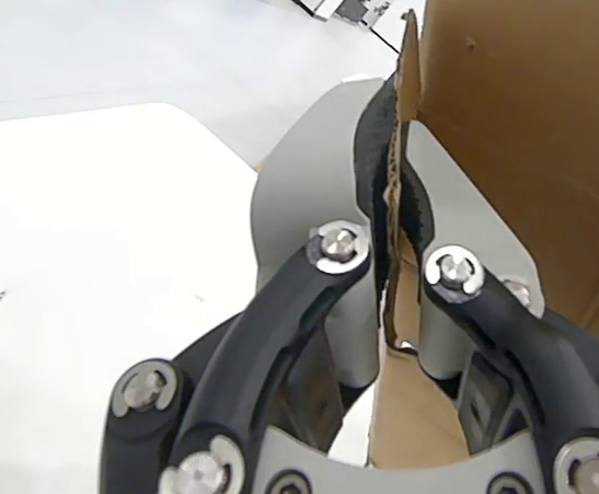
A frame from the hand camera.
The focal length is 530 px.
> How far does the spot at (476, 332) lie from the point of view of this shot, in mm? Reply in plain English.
Along the camera's viewing axis, the spot at (476, 332) is 78 mm out.
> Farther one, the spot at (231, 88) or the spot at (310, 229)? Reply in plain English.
Seen from the camera, of the spot at (231, 88) and the spot at (310, 229) the further one is the spot at (231, 88).
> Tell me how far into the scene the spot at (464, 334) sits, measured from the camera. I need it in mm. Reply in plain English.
Looking through the camera, the spot at (464, 334) is about 80 mm away.
